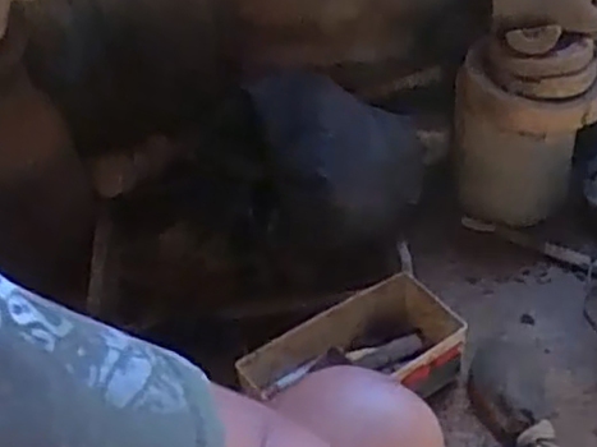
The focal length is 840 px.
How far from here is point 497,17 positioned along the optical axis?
1.021 meters

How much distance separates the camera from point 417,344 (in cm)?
99.5

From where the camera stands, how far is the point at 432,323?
99.0 centimetres

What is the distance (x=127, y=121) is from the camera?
1099 mm

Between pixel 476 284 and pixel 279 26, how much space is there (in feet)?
1.375

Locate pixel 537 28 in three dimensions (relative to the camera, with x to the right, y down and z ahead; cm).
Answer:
(29.9, -24.5, 101.5)

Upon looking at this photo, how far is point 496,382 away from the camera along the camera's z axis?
3.157 ft

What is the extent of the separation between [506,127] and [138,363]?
83.0 centimetres

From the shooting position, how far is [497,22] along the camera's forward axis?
102.4cm

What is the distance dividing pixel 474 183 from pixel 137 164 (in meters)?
0.430

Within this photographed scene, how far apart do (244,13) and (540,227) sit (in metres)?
0.495

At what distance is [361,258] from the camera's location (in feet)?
3.290

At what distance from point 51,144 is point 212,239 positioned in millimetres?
229

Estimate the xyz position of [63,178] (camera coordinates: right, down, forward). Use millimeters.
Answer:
(-275, -58, 1132)

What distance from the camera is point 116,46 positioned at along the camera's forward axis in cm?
108.2

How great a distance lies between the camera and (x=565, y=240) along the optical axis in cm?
115.4

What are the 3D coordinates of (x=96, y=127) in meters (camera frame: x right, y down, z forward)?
(-0.233, -0.119, 1.109)
